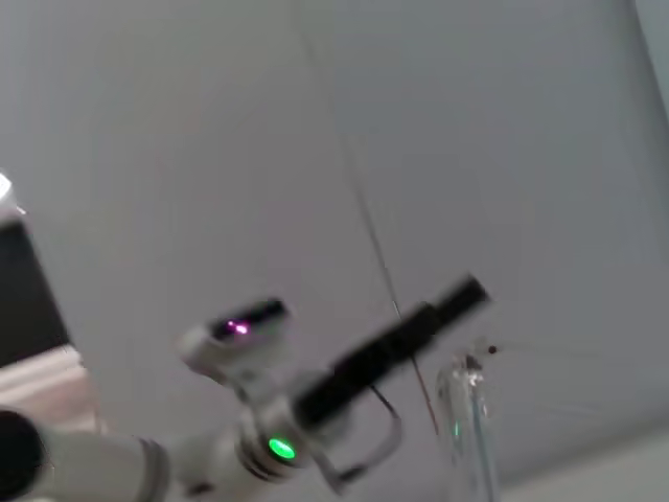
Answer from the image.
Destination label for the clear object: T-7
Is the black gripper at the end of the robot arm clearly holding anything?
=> No, nothing clearly held.
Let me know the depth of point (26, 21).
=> about 73.1 cm
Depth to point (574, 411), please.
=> about 77.6 cm
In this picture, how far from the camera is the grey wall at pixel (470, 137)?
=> about 73.9 cm
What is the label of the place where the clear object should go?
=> The clear object should go to T-7.
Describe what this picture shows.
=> A blurry, tilted view shows a white robot arm with a black end tool and a glowing green light, near a clear shiny object against a plain grey surface.
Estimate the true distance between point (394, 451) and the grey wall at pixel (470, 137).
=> about 39.1 cm
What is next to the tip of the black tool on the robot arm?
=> A clear, shiny upright object.
